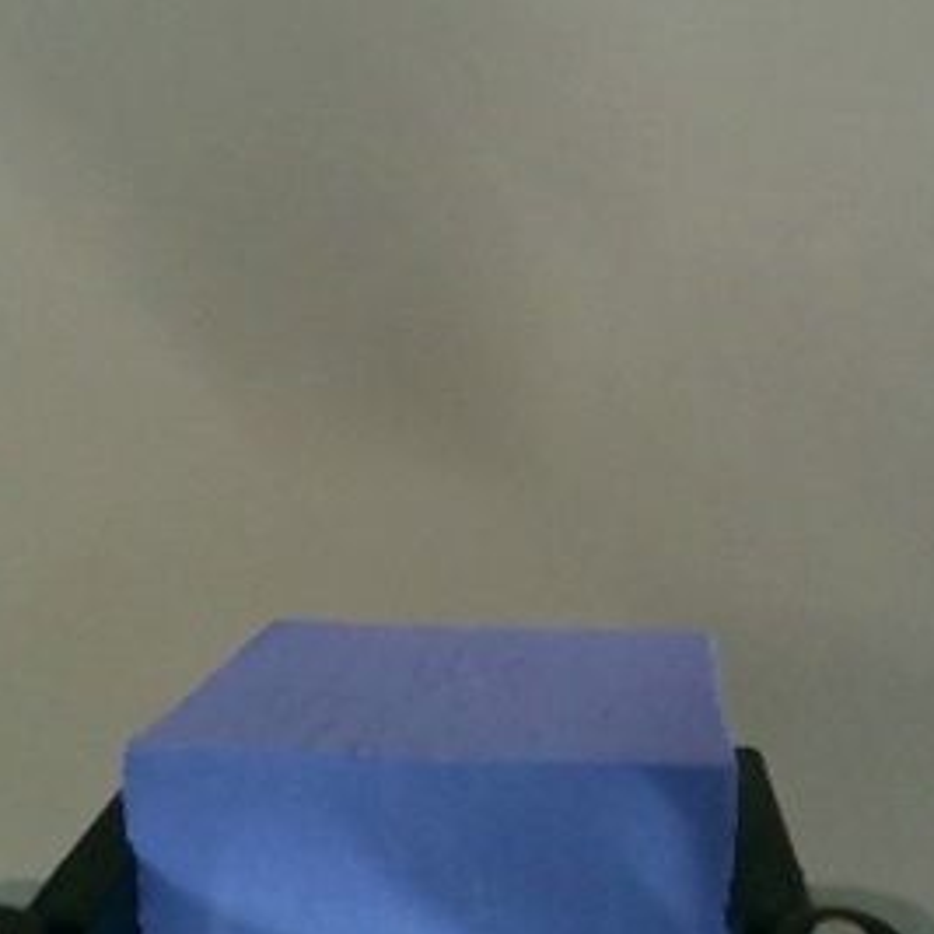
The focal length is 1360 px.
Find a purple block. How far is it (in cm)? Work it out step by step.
Pixel: (435, 855)
Edges: (140, 896), (724, 901)
Span in the image = √((724 - 140)² + (901 - 896)²) = 584 px
Physical span ≈ 5.6 cm
Distance from the camera = focal length × physical span / span in the image = 1360 × 5.6 / 584 = 13.0 cm
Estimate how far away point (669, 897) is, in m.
0.13
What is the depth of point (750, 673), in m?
0.31
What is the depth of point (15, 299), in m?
0.33
